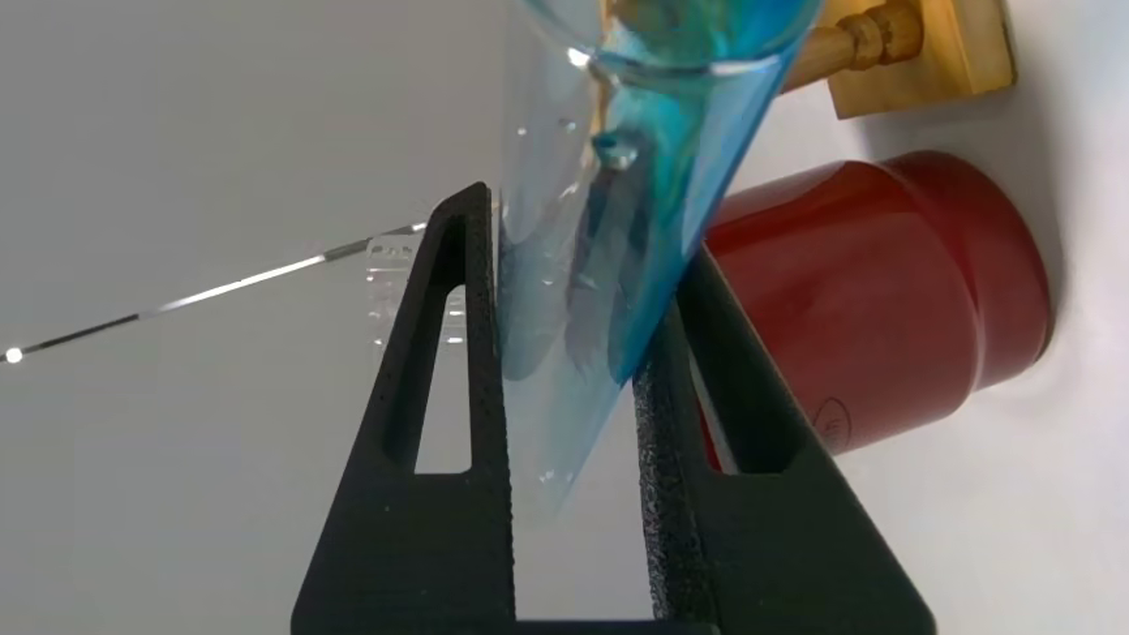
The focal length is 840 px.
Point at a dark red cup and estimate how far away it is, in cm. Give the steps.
Pixel: (876, 254)
Edge pixels: (827, 167), (961, 401)
Size in pixels = √((961 − 827)² + (401 − 167)²) = 270 px
Real size ≈ 7.3 cm
Distance from the camera = focal length × real size ÷ size in pixels = 840 × 7.3 ÷ 270 = 22.7 cm
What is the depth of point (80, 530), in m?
0.41
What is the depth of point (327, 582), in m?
0.07
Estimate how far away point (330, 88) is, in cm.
40.2
